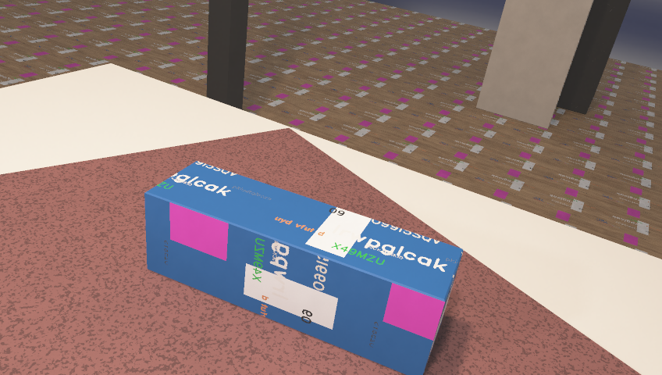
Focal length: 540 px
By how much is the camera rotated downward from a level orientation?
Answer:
roughly 29°
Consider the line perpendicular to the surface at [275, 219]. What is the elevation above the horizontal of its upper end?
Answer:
roughly 90°
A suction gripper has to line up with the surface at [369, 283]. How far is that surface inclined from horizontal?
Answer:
roughly 90°
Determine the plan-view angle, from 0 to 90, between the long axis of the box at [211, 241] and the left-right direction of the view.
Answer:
roughly 23°
